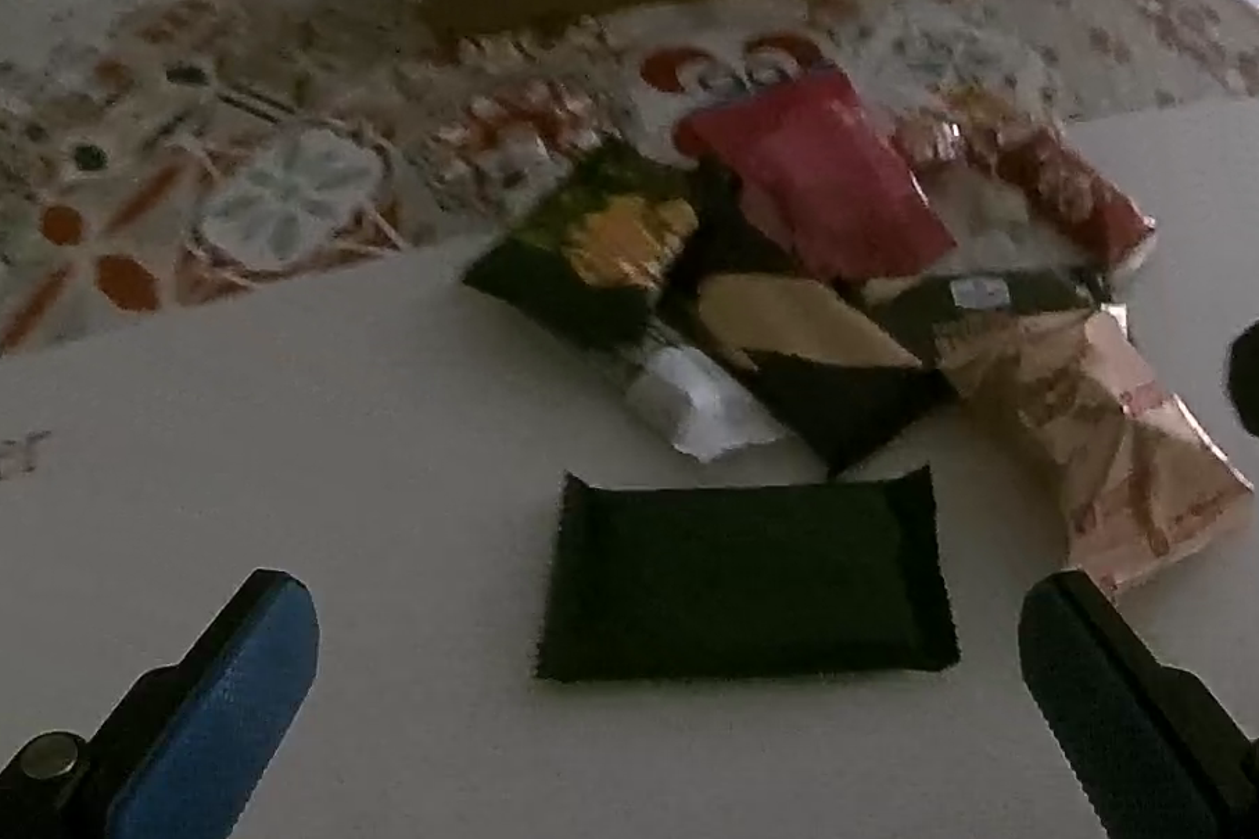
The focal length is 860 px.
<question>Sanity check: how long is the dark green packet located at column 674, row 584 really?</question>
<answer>90 millimeters</answer>
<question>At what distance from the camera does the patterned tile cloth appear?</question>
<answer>324 millimeters</answer>
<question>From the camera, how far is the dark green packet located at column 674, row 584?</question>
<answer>187 millimeters</answer>
